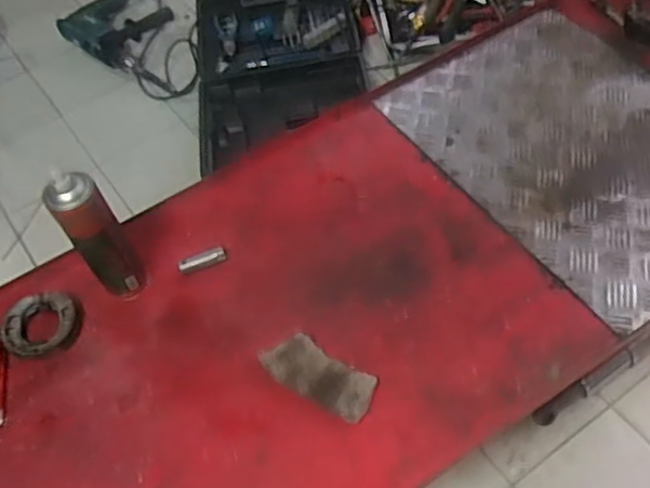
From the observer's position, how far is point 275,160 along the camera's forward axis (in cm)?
116.4

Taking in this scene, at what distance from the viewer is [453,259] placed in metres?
0.96

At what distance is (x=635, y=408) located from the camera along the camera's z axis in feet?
3.17

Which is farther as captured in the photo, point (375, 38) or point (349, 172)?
point (375, 38)

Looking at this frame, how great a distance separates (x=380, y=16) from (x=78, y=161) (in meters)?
0.76

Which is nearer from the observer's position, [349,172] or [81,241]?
[81,241]

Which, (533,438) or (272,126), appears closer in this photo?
(533,438)

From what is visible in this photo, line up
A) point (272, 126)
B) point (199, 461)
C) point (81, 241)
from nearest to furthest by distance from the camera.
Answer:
1. point (199, 461)
2. point (81, 241)
3. point (272, 126)

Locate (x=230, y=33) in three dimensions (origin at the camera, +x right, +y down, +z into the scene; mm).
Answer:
(-207, -468, 1596)

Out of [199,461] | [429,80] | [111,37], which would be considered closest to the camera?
[199,461]

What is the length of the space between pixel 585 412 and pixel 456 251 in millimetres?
318

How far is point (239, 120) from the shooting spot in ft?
4.70

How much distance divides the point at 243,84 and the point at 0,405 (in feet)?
3.02

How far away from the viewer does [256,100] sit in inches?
60.96

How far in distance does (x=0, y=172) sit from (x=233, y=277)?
30.61 inches

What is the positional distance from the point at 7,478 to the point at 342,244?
0.55 m

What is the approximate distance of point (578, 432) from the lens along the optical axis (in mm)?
951

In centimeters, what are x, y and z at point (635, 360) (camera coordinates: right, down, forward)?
(48.0, 18.2, 98.3)

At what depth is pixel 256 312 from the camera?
92.0 cm

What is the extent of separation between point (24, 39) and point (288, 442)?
1.35m

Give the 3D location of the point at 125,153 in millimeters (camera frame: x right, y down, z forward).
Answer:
(-423, -186, 1497)

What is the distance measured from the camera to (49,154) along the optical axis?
4.943 ft

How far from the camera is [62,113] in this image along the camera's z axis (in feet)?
5.19
